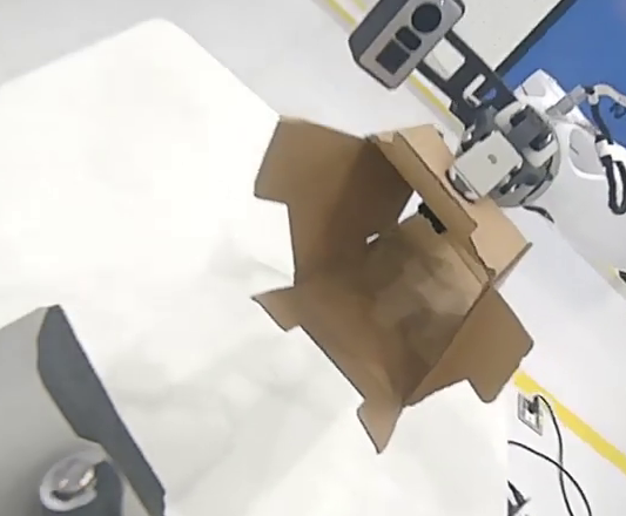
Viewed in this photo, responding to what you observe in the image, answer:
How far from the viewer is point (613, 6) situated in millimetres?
2557

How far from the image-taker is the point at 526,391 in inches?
73.92

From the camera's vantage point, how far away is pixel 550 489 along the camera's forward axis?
160.3 cm

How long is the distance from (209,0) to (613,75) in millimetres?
1921

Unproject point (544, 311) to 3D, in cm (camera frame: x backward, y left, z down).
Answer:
(-234.8, -100.9, 22.7)

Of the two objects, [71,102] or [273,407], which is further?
[71,102]

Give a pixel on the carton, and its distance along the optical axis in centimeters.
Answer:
(386, 280), 31.5 centimeters

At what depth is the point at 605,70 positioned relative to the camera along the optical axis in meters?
2.71

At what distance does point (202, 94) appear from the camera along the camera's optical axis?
65.3cm

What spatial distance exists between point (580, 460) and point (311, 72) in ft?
5.99

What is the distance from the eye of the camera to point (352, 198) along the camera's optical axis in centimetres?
25.9

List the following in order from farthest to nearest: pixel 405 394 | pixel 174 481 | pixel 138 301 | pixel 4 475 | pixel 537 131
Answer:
1. pixel 138 301
2. pixel 174 481
3. pixel 537 131
4. pixel 405 394
5. pixel 4 475

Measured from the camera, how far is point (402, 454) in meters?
0.50

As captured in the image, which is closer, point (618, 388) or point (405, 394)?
point (405, 394)

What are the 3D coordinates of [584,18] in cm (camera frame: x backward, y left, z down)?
(-263.5, -129.3, -116.2)

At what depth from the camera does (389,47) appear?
0.34 meters

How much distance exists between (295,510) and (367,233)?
0.22m

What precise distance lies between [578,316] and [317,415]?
2.43 meters
